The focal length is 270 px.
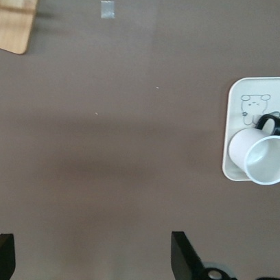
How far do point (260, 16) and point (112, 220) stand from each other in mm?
510

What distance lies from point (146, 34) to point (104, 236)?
1.462 ft

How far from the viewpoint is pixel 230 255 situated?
0.66 m

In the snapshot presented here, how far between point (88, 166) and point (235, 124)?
318 mm

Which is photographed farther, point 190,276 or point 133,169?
point 133,169

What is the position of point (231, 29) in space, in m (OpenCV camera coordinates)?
(0.172, -0.209, 0.520)

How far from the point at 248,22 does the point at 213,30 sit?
0.223 ft

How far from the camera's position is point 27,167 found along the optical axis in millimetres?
544

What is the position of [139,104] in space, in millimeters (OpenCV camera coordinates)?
(-2, -72, 537)

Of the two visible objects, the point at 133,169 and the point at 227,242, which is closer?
the point at 133,169

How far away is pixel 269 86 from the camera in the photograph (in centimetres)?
55.8

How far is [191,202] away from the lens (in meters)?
0.61

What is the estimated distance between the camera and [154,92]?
0.53 m

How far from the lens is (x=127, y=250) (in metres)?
0.62

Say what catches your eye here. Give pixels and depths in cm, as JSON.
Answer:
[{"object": "cup", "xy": [264, 157], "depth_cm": 60.0}]

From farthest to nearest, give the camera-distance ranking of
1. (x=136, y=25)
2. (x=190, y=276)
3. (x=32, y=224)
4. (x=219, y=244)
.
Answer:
(x=219, y=244) → (x=32, y=224) → (x=136, y=25) → (x=190, y=276)

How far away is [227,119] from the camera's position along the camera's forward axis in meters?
0.56

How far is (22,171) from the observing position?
544mm
